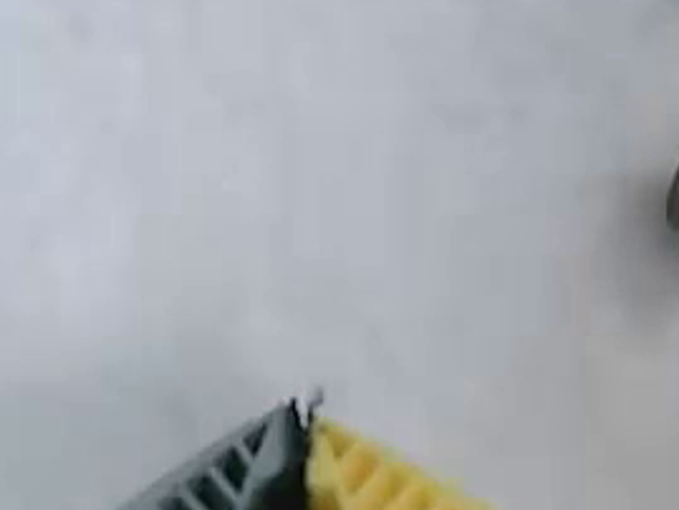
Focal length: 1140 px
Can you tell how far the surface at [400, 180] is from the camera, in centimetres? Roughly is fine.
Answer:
About 16 centimetres.
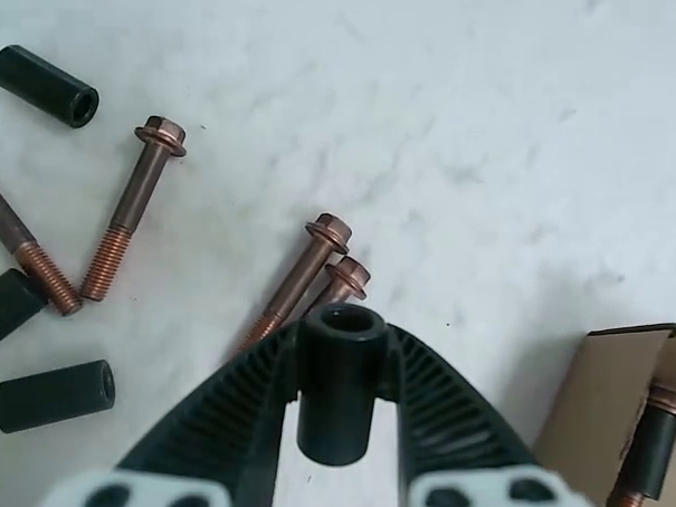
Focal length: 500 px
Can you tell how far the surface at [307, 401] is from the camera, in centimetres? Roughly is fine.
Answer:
About 13 centimetres.
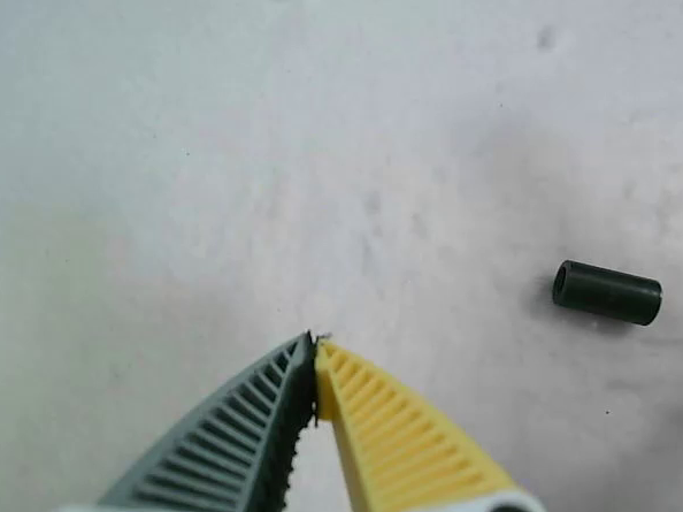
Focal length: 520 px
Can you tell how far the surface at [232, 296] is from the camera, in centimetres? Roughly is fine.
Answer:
About 23 centimetres.
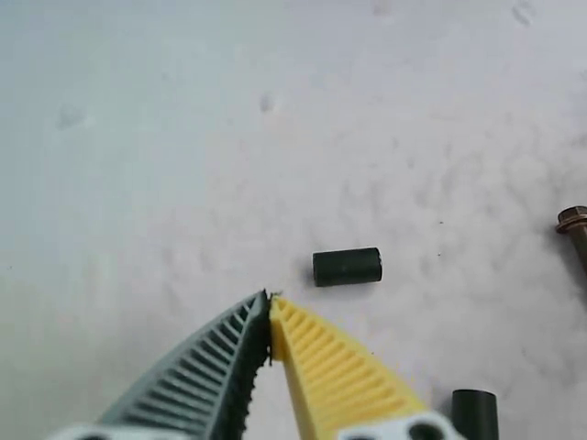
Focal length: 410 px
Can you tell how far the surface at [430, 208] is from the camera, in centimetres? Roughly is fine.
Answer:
About 23 centimetres.
